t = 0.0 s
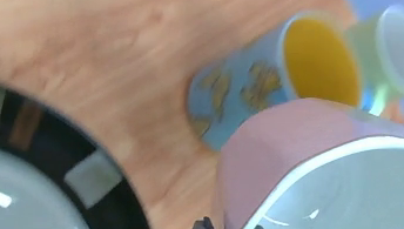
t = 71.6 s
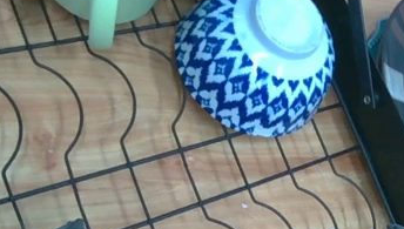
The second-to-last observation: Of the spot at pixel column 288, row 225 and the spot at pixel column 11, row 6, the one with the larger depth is the spot at pixel column 11, row 6.
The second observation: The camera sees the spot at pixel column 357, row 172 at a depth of 392mm.
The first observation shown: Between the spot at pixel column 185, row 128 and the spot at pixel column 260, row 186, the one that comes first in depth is the spot at pixel column 260, row 186.
